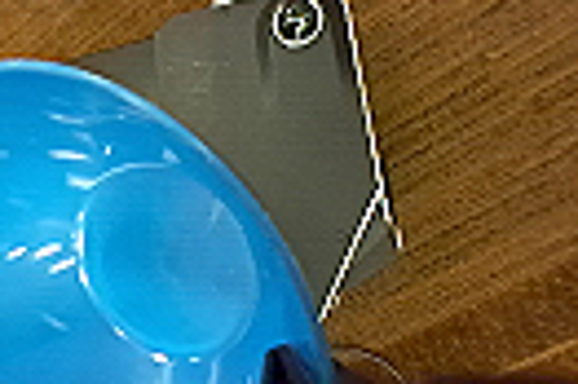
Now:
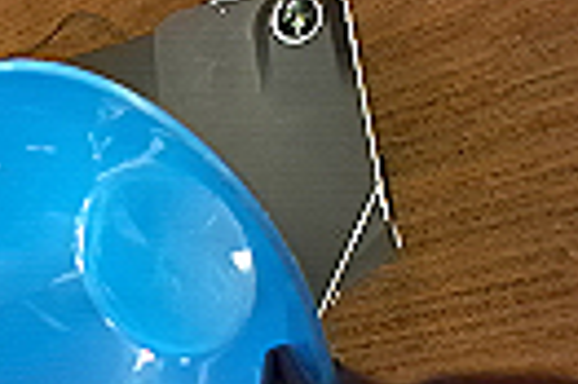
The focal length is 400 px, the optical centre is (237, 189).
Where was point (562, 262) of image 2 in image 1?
[484, 66]
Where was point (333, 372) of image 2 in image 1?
on the gripper
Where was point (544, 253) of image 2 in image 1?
[466, 64]
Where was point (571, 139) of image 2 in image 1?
out of view
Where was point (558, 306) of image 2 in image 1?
[492, 108]
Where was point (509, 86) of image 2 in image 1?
out of view
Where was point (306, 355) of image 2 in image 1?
on the gripper
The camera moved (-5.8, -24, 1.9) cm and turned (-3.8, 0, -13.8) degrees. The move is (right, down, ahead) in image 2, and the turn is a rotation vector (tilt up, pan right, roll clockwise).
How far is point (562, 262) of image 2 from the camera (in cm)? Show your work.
Match in image 1: (484, 66)
Lens distortion: small
Without the rotation = (484, 66) rotated by (3.8, 0, 13.8) degrees = (514, 101)
Shift in y = 101 - 262 = -161 px
Pixels from centre = 101 - 189 = -88 px
Depth = (focal length * move down - pixels from centre * move ahead) / shift = (400 * (-24) - (-88) * 1.9) / (-161) = (-9600 - (-167.2)) / (-161) = -9432.8 / (-161) = 58.6 cm
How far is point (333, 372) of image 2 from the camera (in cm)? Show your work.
Match in image 1: it moves with the camera, so can't triangulate
Depth ~ 9.9 cm
